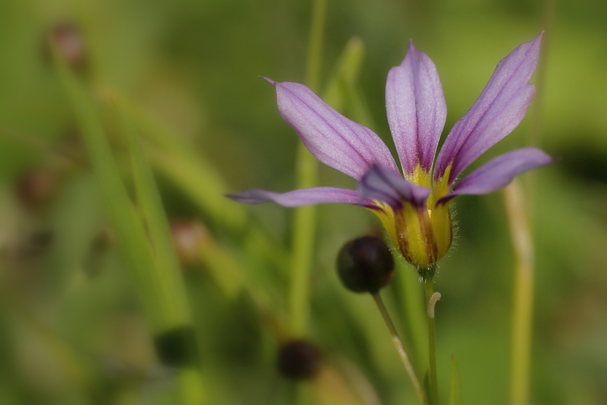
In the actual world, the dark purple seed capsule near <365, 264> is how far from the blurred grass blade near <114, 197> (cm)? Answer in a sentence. Between the dark purple seed capsule near <365, 264> and the blurred grass blade near <114, 197>, the distance is 1.6 cm.
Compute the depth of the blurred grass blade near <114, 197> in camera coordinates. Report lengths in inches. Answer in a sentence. Relative to the camera, the blurred grass blade near <114, 197> sits at a depth of 2.4 in.
